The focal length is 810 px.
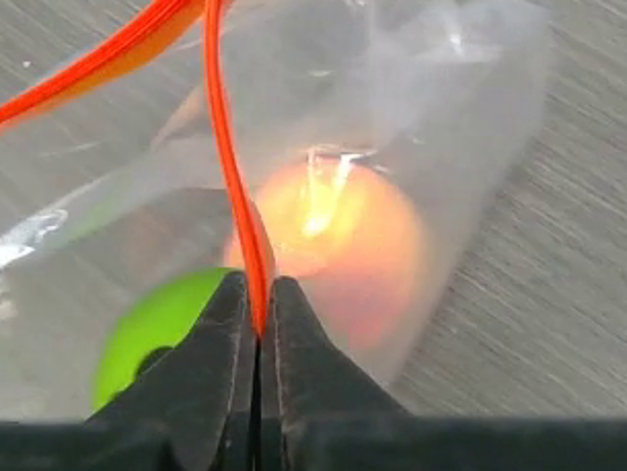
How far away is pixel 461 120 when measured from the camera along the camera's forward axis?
1.317 ft

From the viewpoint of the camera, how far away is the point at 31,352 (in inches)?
15.43

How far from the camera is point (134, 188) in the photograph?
16.12 inches

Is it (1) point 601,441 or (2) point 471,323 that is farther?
(2) point 471,323

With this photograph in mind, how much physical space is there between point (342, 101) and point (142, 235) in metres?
0.122

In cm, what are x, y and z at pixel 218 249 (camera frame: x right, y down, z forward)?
(-4.7, 0.7, 39.9)

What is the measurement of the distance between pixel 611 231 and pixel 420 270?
0.090 metres

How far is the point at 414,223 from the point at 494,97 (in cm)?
7.7

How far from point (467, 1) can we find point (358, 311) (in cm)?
17.3

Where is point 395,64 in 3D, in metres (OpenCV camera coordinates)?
(0.042, -0.088, 0.414)

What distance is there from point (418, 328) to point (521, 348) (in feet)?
0.151

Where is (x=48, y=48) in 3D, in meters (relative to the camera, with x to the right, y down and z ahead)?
(-0.148, -0.104, 0.437)

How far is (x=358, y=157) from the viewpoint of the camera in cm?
40.1

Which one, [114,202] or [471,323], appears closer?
[471,323]

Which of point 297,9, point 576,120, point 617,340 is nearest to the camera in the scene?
point 617,340

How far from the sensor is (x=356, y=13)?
423mm

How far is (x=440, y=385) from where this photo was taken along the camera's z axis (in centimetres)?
36.8

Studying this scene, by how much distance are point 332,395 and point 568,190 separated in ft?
1.058

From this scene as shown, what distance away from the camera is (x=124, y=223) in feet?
1.331

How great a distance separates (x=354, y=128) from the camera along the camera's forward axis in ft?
1.334

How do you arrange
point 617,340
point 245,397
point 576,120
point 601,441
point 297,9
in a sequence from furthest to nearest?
point 297,9 → point 576,120 → point 617,340 → point 245,397 → point 601,441

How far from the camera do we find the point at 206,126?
1.360ft

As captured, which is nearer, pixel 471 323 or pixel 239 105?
pixel 471 323
